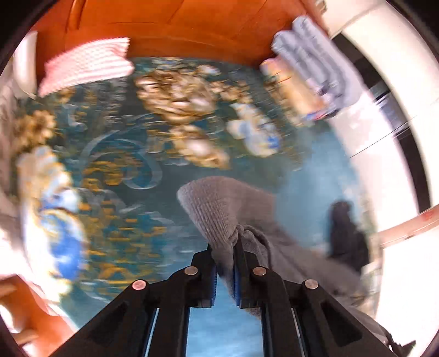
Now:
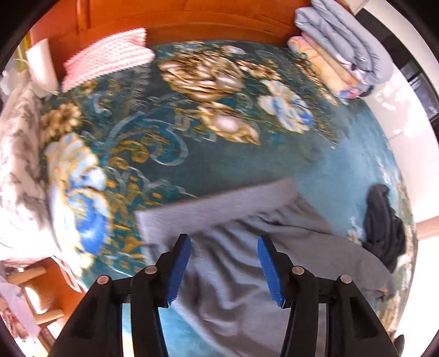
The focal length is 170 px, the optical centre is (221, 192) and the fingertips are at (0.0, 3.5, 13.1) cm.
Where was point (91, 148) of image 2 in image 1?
[64, 165]
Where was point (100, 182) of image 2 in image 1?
[73, 204]
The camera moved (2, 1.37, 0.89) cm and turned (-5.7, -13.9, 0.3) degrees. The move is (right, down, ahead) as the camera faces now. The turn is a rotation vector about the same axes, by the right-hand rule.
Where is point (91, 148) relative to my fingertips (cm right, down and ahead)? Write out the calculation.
In image 1: (64, 165)
Lens distortion: too large to triangulate
Depth ≈ 21.4 cm
Right of the camera ≈ -21.6 cm
Down from the camera ≈ -7.3 cm
From the fingertips = (right, down, depth) − fingertips = (-21.6, -7.3, 21.4) − (0.0, 3.5, 13.1) = (-21.6, -10.8, 8.3) cm
Would the fingertips close on that exact spot? no
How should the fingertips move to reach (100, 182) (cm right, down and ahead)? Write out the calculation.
In image 1: (73, 204)
Lens distortion: too large to triangulate
Depth ≈ 20.9 cm
Right of the camera ≈ -18.4 cm
Down from the camera ≈ -1.5 cm
From the fingertips = (right, down, depth) − fingertips = (-18.4, -1.5, 20.9) − (0.0, 3.5, 13.1) = (-18.4, -5.0, 7.8) cm
Would the fingertips close on that exact spot? no
